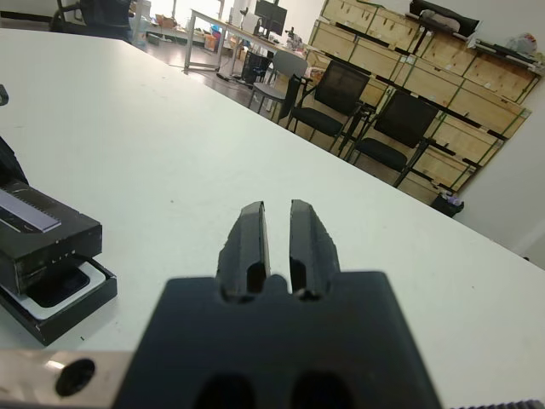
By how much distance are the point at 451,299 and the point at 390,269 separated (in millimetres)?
86

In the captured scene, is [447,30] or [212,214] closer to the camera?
[212,214]

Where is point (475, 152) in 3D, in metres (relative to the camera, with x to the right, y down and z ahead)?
(1.660, -0.562, 2.148)

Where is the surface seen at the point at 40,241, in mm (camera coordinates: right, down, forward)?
(-135, 13, 139)

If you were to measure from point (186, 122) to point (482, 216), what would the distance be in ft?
8.531

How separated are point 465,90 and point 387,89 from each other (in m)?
0.658

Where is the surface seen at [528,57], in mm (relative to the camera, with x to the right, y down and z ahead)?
(1941, -1267, 1888)

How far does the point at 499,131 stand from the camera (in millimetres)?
2036

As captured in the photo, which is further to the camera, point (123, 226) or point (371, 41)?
point (371, 41)

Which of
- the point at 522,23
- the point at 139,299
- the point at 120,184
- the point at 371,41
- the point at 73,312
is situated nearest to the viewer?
the point at 73,312

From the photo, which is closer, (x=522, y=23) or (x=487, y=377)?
(x=487, y=377)

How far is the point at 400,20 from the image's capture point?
2.321 m

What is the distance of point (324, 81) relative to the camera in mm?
2464

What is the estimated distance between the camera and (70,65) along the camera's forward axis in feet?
1.619

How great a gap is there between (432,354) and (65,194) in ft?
1.246

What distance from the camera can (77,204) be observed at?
0.232 meters

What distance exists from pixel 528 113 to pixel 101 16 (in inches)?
132.63

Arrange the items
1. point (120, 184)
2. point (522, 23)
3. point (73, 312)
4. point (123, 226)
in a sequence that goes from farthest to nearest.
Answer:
point (522, 23) > point (120, 184) > point (123, 226) > point (73, 312)

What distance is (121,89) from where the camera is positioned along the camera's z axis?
0.487 metres

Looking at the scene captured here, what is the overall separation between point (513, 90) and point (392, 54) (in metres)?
1.071

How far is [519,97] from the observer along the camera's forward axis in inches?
79.01

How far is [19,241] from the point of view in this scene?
0.134 metres

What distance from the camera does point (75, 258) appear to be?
15.9 centimetres
